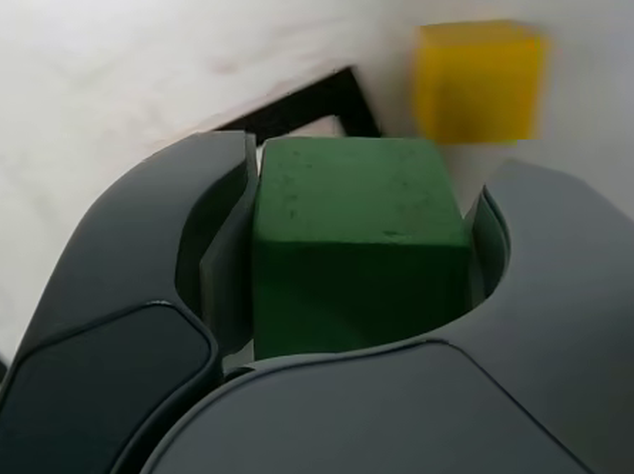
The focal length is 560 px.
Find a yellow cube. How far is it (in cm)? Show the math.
Pixel: (476, 69)
Endpoints: (415, 81), (540, 81)
Apparent span = 540 − 415 = 125 px
Actual span ≈ 4.7 cm
Depth = focal length × actual span ÷ apparent span = 560 × 4.7 ÷ 125 = 21.1 cm
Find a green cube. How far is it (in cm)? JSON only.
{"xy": [406, 246], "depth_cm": 9.4}
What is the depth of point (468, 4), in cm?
22.7
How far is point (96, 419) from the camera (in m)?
0.063
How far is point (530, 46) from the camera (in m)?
0.195
